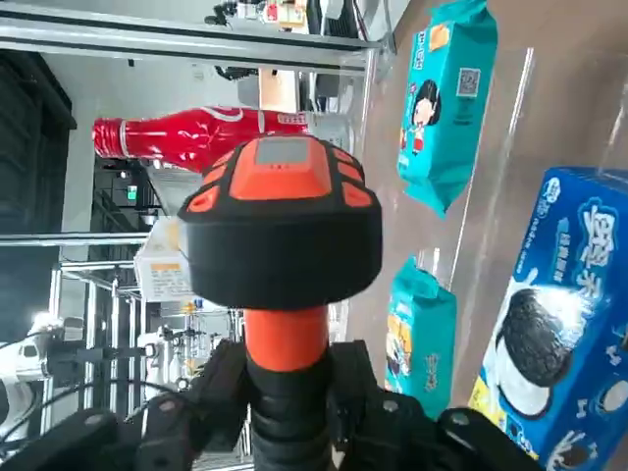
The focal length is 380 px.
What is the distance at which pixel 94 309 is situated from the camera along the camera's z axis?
377.6cm

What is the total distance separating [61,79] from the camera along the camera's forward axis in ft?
16.411

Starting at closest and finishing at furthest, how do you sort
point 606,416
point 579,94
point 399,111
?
point 606,416 < point 579,94 < point 399,111

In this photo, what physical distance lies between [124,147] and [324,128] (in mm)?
145

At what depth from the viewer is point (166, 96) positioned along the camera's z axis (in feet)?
17.479

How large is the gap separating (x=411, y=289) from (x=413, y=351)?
0.134ft

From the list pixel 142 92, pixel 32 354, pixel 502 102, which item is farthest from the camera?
pixel 142 92

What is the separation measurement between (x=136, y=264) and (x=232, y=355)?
16.8 cm

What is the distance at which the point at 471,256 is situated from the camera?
393mm

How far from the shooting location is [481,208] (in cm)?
37.6

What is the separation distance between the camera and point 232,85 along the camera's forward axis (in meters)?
5.456

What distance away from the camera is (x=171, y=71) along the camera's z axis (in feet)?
17.351

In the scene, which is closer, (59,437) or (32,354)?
(59,437)

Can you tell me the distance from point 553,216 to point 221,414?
0.593 ft

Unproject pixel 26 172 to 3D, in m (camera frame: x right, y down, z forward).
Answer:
(-3.438, -0.796, 4.443)

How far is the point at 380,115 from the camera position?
2.029 feet

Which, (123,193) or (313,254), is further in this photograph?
(123,193)

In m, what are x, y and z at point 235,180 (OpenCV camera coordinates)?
(-0.022, -0.016, 0.102)

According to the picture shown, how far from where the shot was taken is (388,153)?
590mm

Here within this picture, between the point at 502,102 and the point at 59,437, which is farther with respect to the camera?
the point at 502,102

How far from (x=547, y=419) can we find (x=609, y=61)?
229 millimetres

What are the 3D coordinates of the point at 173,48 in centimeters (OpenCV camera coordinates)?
(-19.9, -26.4, 52.0)
